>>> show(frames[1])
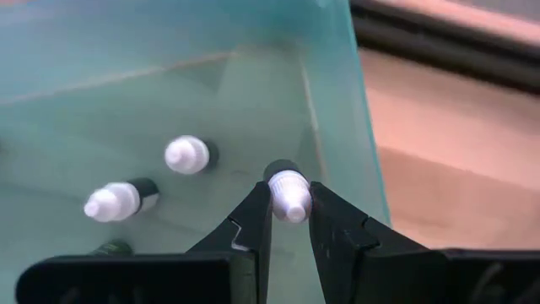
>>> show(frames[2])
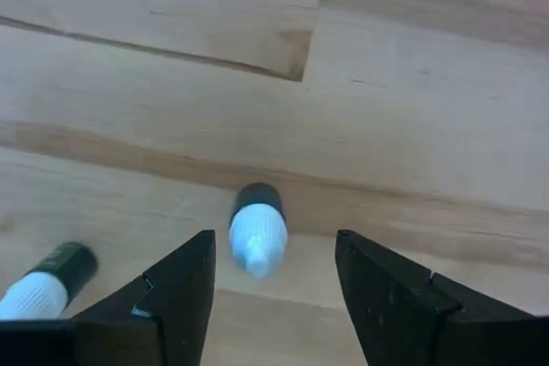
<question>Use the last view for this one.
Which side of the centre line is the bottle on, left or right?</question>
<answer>Left</answer>
